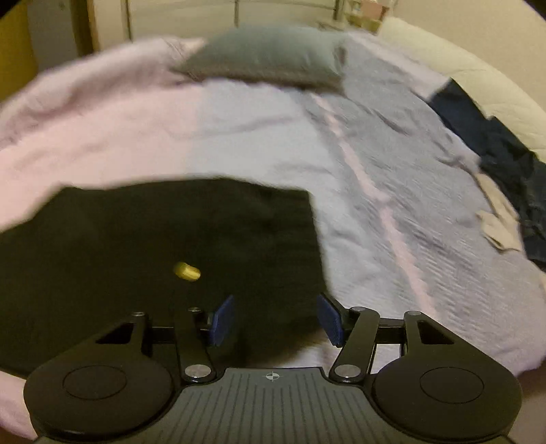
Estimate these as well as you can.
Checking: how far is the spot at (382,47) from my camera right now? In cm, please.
51.2 cm
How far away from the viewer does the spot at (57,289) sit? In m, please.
0.165 m
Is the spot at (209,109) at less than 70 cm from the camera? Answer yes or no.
yes
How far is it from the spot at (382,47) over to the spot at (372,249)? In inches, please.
25.2 in
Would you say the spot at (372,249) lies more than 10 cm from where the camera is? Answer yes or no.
yes
